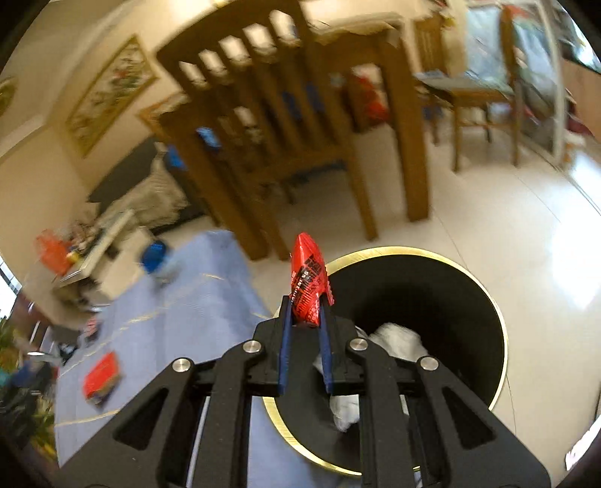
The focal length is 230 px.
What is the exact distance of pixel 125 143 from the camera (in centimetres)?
198.2

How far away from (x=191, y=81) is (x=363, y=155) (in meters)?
1.183

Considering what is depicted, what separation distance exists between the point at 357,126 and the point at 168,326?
1946 millimetres

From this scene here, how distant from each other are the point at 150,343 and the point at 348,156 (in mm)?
667

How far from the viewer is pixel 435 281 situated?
238mm

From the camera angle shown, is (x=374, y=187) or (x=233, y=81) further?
(x=374, y=187)

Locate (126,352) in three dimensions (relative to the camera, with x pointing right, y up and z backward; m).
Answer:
(-0.270, -0.169, -0.246)

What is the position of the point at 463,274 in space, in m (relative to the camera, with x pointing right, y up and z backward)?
(0.168, -0.034, -0.198)

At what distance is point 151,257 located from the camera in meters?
0.312

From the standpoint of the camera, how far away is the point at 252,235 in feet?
3.068

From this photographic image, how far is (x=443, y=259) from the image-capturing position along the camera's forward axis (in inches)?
8.60

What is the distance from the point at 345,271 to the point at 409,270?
3.07 inches

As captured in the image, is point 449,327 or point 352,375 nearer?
point 352,375

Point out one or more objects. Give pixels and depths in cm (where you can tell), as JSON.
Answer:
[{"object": "red wrapper", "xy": [307, 280], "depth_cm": 12.1}, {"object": "bin", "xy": [500, 322]}]

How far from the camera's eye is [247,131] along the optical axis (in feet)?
2.044

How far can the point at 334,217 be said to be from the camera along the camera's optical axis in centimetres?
105.2

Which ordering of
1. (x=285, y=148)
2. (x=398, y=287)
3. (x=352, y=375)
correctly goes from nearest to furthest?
1. (x=352, y=375)
2. (x=398, y=287)
3. (x=285, y=148)

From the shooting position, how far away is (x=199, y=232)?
146.2 cm
